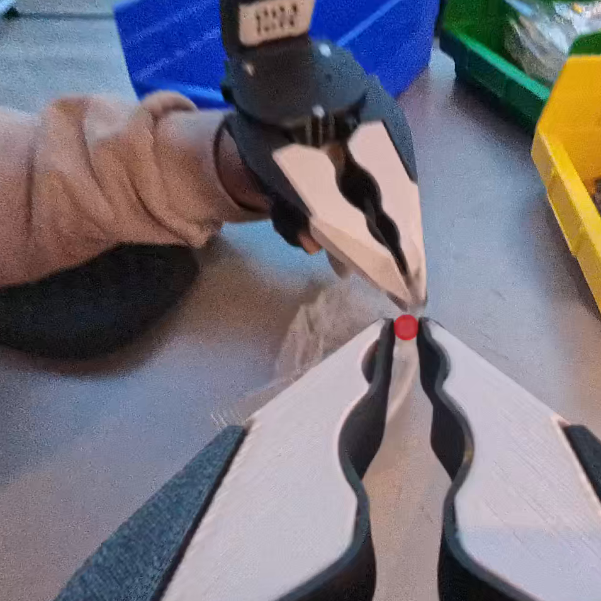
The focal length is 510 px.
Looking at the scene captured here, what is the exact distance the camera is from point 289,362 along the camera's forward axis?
1.110 feet

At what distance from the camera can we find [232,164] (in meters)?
0.338

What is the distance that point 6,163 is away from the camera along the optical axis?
0.382 m

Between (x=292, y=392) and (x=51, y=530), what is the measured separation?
0.238 meters

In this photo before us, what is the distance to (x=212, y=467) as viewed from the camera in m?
0.088

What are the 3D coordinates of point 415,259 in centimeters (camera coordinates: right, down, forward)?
(6.0, -1.9, 25.0)

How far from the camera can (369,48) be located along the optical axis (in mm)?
490

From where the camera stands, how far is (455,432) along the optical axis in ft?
0.309

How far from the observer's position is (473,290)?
367 millimetres

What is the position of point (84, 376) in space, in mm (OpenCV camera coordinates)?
(-130, 53, 360)

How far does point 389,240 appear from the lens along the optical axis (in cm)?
26.4

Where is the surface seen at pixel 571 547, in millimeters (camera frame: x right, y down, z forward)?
(38, 35, 61)

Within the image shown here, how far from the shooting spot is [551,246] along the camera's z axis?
1.287ft
